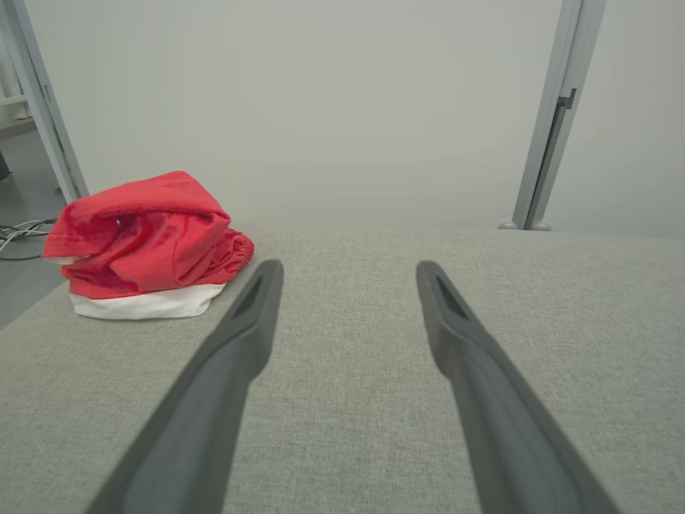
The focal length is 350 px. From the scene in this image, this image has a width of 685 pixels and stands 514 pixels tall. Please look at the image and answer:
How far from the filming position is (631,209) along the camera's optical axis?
673 mm

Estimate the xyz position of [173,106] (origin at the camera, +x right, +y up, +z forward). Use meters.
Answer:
(-0.342, 0.303, 0.703)

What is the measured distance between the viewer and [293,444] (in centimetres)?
20.4

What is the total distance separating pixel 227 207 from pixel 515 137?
62.7 centimetres

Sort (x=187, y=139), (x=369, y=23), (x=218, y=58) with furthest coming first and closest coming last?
(x=187, y=139) > (x=218, y=58) > (x=369, y=23)

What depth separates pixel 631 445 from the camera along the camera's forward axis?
18.8 cm

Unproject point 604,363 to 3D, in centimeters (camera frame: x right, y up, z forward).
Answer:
(18.5, -7.5, 23.5)

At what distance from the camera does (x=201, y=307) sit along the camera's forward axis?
0.999 feet

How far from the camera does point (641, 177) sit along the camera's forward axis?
634 millimetres

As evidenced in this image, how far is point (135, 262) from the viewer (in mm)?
292

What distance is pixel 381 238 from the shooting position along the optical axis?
41.2 cm

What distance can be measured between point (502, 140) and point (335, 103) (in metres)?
0.32

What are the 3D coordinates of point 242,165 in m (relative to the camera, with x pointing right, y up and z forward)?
(-0.213, 0.195, 0.749)

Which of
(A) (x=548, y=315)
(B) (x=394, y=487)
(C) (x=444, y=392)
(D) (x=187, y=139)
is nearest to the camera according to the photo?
(B) (x=394, y=487)

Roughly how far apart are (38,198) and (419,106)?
5.500ft

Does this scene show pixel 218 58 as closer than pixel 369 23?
No

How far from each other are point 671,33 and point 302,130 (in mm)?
655

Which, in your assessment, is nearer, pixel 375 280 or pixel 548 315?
pixel 548 315

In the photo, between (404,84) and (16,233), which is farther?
(16,233)

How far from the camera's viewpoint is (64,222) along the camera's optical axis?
287 millimetres

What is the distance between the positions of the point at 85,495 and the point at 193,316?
139mm

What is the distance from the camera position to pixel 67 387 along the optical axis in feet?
0.82

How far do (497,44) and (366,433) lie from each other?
0.63 m
